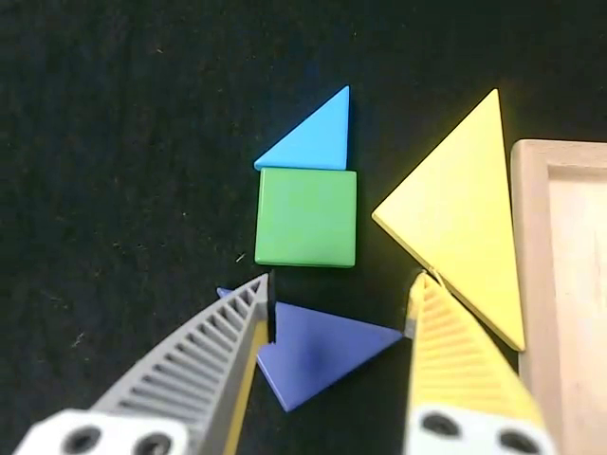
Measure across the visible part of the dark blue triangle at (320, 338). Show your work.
Real size ≈ 2.7 cm
Opposite edges: (300, 307), (345, 375)
Apparent size = √((345 − 300)² + (375 − 307)²) = 82 px
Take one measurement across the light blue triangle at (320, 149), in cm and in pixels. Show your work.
Real size ≈ 2.3 cm
Opposite edges: (299, 124), (336, 168)
Apparent size = √((336 − 299)² + (168 − 124)²) = 57 px
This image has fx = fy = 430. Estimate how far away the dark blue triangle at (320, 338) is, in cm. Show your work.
Distance = focal length × real size ÷ apparent size = 430 × 2.7 ÷ 82 = 14.2 cm
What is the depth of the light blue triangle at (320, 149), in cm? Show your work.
Distance = focal length × real size ÷ apparent size = 430 × 2.3 ÷ 57 = 17.4 cm
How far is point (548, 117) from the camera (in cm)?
17.4
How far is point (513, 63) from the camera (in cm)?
18.0
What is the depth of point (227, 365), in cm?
9.2
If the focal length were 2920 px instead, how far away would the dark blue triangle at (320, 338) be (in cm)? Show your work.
Distance = focal length × real size ÷ apparent size = 2920 × 2.7 ÷ 82 = 96.1 cm
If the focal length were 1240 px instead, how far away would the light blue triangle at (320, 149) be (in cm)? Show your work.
Distance = focal length × real size ÷ apparent size = 1240 × 2.3 ÷ 57 = 50.0 cm
